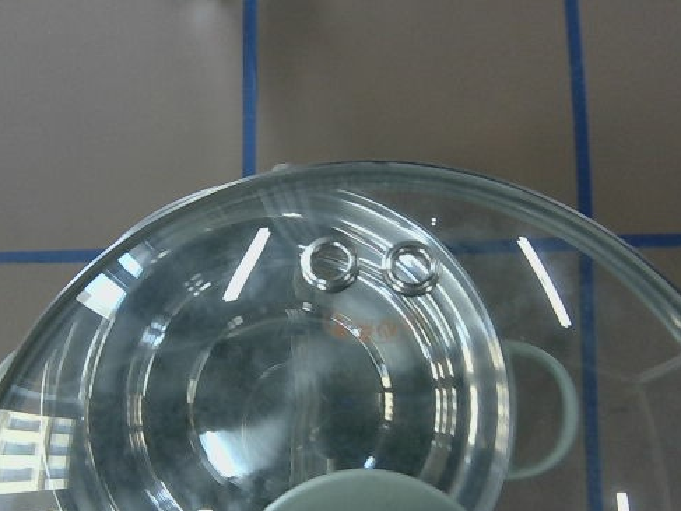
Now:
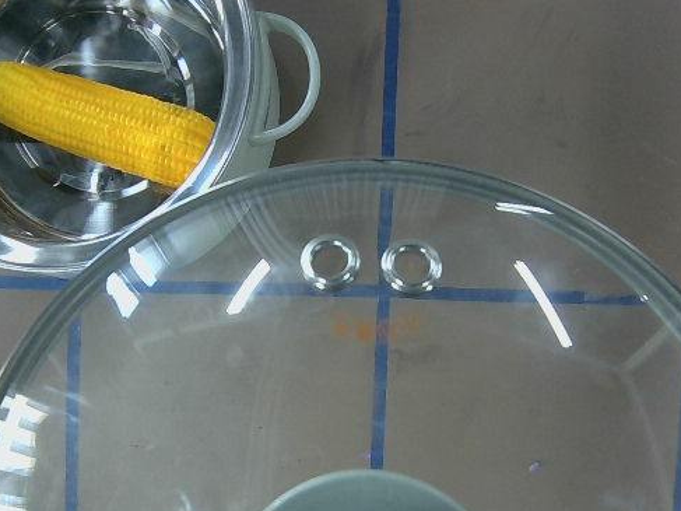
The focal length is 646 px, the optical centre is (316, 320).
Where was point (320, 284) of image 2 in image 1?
moved
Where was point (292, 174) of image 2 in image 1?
moved
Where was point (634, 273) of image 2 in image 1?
moved
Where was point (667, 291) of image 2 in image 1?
moved
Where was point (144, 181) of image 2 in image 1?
hidden
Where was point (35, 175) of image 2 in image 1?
hidden
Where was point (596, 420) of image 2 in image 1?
out of view
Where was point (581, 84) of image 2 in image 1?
out of view
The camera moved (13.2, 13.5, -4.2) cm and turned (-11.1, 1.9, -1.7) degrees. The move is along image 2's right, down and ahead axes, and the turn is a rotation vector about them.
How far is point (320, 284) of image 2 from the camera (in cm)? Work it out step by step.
Match in image 1: it moved, so can't triangulate
Depth by eye ≈ 27.5 cm
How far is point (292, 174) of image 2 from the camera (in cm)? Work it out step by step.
Match in image 1: it moved, so can't triangulate
Depth by eye ≈ 22.1 cm
